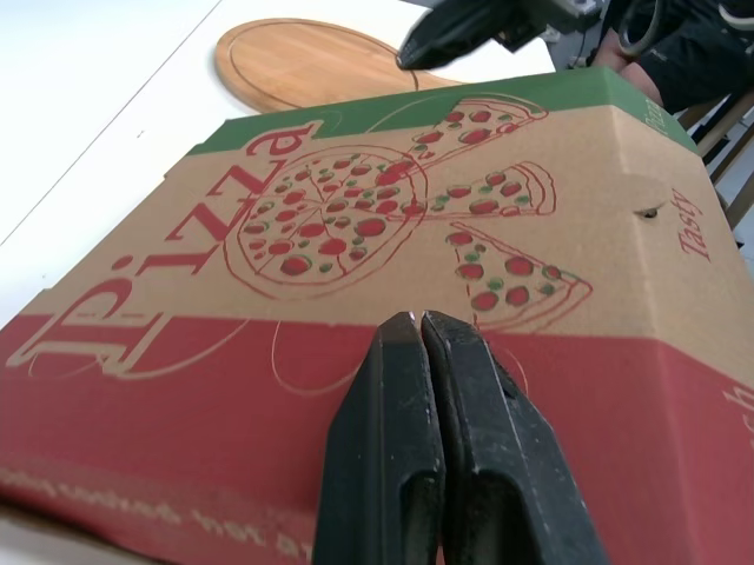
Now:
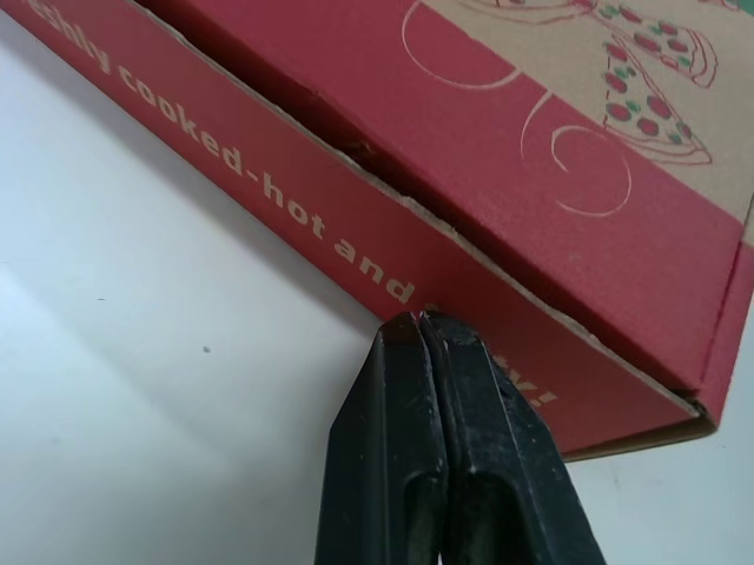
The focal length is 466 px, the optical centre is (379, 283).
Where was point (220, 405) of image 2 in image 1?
out of view
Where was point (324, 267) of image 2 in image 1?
out of view
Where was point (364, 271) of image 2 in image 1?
out of view
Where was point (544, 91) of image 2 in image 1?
hidden
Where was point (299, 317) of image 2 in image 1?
out of view
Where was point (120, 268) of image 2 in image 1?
out of view
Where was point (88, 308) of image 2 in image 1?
out of view
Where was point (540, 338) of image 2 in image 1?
out of view
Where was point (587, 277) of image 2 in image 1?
out of view
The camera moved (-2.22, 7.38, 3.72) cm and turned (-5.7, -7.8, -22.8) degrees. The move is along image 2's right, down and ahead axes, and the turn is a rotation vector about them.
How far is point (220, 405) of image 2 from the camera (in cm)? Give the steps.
Match in image 1: out of view, so can't triangulate
Depth ≈ 10.6 cm
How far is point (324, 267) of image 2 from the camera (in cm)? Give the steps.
Match in image 1: out of view, so can't triangulate
Depth ≈ 11.6 cm
